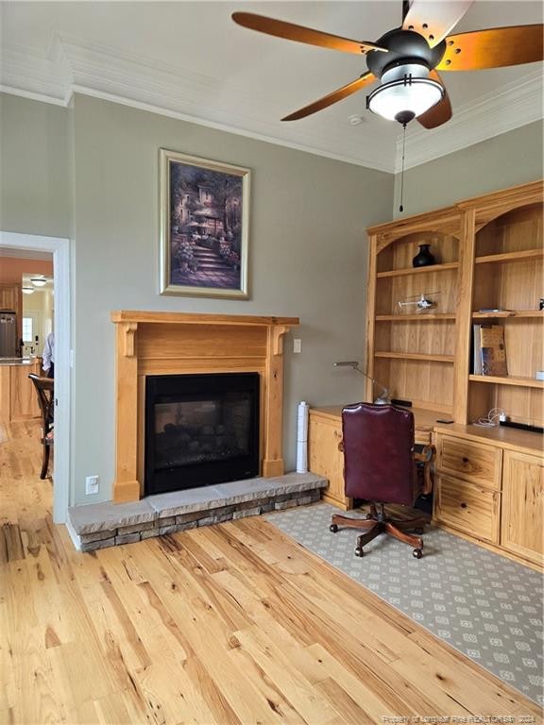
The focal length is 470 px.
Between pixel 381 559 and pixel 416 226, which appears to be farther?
pixel 416 226

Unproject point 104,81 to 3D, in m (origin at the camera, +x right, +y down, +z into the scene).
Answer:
(-1.13, -1.89, 3.14)

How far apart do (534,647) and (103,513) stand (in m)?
2.53

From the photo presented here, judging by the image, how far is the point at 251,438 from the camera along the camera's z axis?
390 cm

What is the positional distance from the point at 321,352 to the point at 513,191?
1.95 m

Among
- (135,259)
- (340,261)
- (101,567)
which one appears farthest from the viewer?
(340,261)

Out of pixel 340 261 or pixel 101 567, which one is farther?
pixel 340 261

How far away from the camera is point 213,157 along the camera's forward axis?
3.62 metres

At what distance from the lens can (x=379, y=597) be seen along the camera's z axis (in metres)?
2.53

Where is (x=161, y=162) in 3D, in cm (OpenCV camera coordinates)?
(-81, -145, 339)

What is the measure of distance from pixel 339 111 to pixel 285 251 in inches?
46.2

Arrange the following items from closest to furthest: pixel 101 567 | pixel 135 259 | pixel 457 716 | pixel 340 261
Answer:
pixel 457 716 → pixel 101 567 → pixel 135 259 → pixel 340 261

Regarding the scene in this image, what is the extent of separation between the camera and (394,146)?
4.40 metres

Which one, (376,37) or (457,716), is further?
(376,37)

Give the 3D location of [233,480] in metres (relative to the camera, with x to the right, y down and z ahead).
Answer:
(-0.31, 0.96, 3.79)

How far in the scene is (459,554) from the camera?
3.01 m

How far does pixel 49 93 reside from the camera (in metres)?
3.18

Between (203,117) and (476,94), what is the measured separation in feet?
6.77

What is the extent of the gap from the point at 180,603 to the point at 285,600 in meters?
0.55

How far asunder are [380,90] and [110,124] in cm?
203

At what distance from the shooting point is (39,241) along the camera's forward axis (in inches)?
125

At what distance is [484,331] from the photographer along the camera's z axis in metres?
3.49

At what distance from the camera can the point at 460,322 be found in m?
3.54
